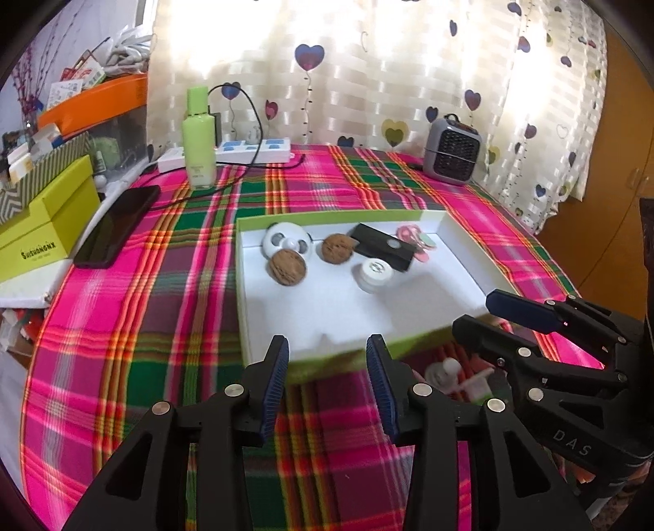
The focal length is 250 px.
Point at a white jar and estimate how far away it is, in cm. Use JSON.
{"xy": [373, 275], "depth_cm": 20.7}
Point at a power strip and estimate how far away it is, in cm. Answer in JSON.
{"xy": [276, 150], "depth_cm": 39.1}
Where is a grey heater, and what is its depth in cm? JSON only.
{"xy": [453, 146], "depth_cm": 39.4}
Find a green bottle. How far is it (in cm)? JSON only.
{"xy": [198, 128], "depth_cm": 25.7}
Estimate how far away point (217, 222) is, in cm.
26.5
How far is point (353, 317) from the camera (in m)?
0.199
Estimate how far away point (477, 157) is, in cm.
40.2
